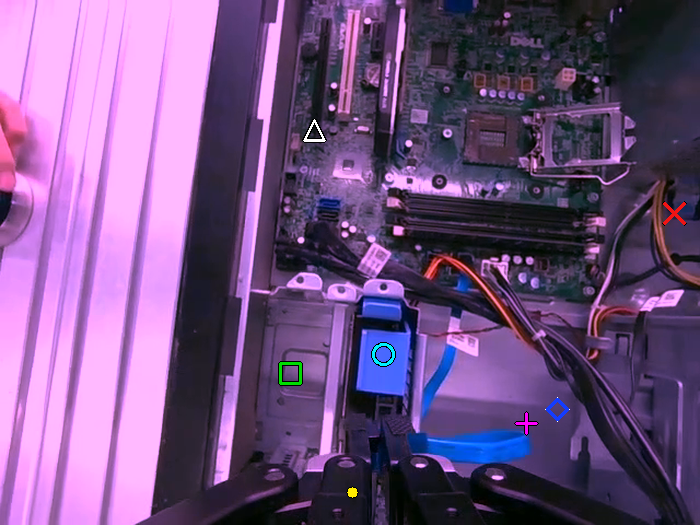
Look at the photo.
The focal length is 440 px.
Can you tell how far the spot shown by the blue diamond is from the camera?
Approximately 13.1 in

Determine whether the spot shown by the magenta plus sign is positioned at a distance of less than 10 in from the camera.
No

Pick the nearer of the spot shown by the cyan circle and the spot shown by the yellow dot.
The spot shown by the yellow dot

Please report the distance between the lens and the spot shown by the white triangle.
Approximately 13.4 in

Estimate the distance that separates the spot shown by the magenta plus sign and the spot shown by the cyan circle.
Approximately 8.2 in

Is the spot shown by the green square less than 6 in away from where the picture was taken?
No

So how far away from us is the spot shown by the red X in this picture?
Approximately 13.3 in

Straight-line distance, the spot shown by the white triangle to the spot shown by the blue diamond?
Approximately 11.3 in

